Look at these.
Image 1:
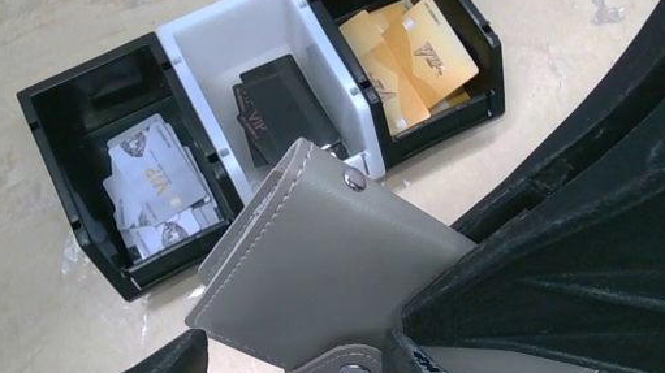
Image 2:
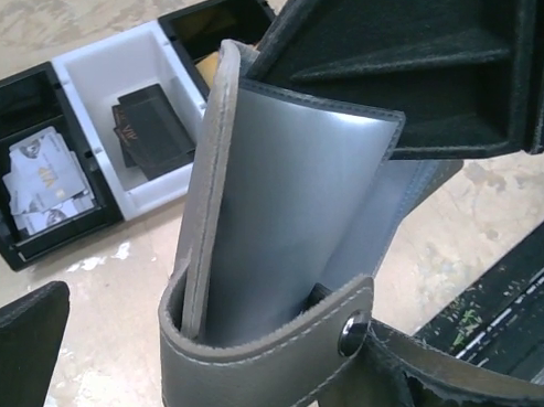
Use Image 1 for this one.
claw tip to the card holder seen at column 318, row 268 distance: 2.8 centimetres
